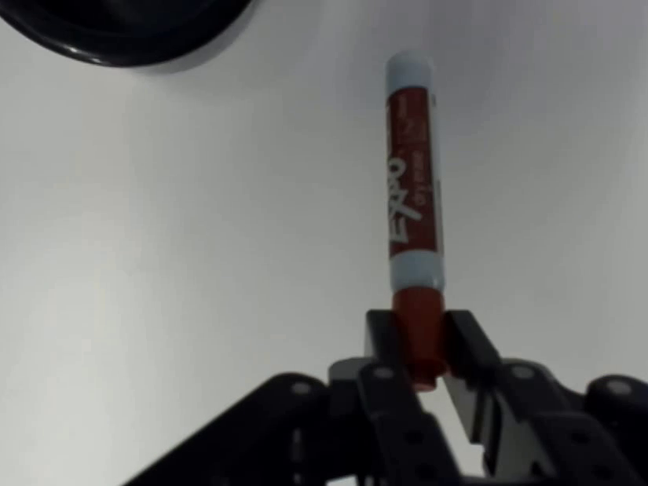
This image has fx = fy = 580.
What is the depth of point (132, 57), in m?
0.22
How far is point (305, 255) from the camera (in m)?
0.30
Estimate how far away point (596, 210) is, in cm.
32.2
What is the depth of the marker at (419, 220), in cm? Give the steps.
Physical span ≈ 1.6 cm
Opposite edges: (388, 222), (440, 219)
Span in the image = √((440 − 388)² + (222 − 219)²) = 52 px
Distance = focal length × physical span ÷ span in the image = 580 × 1.6 ÷ 52 = 17.8 cm
